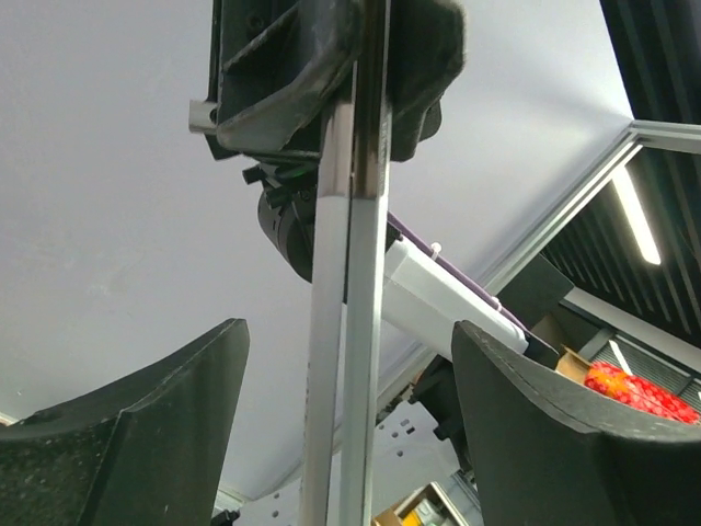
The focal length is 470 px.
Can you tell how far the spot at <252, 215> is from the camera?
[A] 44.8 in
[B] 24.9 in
[B]
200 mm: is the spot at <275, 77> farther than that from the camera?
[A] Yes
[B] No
[B]
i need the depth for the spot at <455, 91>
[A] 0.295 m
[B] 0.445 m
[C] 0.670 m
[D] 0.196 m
[C]
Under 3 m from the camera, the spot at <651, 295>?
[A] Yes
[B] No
[B]
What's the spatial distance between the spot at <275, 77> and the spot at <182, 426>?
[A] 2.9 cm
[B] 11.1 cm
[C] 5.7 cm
[B]
